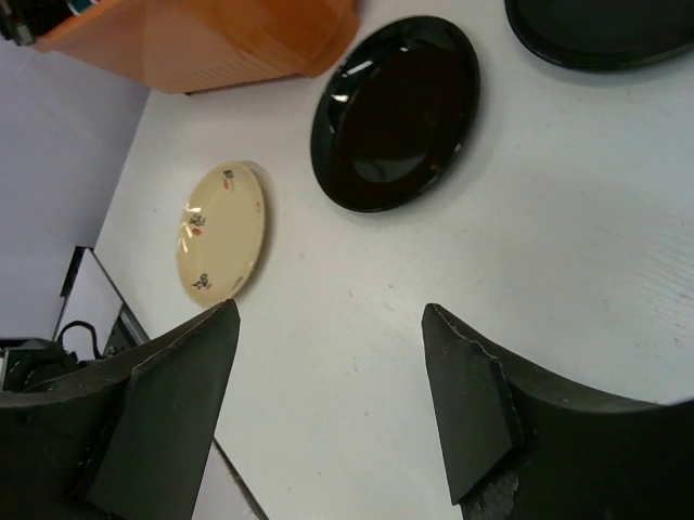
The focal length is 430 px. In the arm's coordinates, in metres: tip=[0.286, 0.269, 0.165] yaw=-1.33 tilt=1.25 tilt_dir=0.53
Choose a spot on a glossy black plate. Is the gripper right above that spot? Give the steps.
Glossy black plate: pixel (396, 113)
Going straight down, the gripper lands at: (490, 341)
Gap right in the picture ≈ -0.053 m
Gap up in the picture ≈ 0.173 m
Picture right, in the arm's axes = (cos(yaw), sin(yaw)) = (cos(-1.33), sin(-1.33)) = (0.238, -0.971)
Picture up, in the arm's axes = (-sin(yaw), cos(yaw)) = (0.971, 0.238)
Move = gap right * picture right + gap up * picture up = -0.053 * (0.238, -0.971) + 0.173 * (0.971, 0.238) = (0.155, 0.093) m
Target = tip + move = (0.286, 0.269) + (0.155, 0.093) = (0.441, 0.362) m
Distance to move = sqrt(0.155^2 + 0.093^2) = 0.181 m
Lined up (within 0.02 m)? 0.181 >= 0.02, so no
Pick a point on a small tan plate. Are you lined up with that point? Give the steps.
Small tan plate: pixel (219, 230)
Going straight down, the gripper lands at: (490, 341)
Gap right in the picture ≈ -0.284 m
Gap up in the picture ≈ 0.131 m
Picture right, in the arm's axes = (cos(yaw), sin(yaw)) = (cos(-1.33), sin(-1.33)) = (0.238, -0.971)
Picture up, in the arm's axes = (-sin(yaw), cos(yaw)) = (0.971, 0.238)
Move = gap right * picture right + gap up * picture up = -0.284 * (0.238, -0.971) + 0.131 * (0.971, 0.238) = (0.060, 0.307) m
Target = tip + move = (0.286, 0.269) + (0.060, 0.307) = (0.346, 0.576) m
Distance to move = sqrt(0.060^2 + 0.307^2) = 0.313 m
Lined up (within 0.02 m)? 0.313 >= 0.02, so no
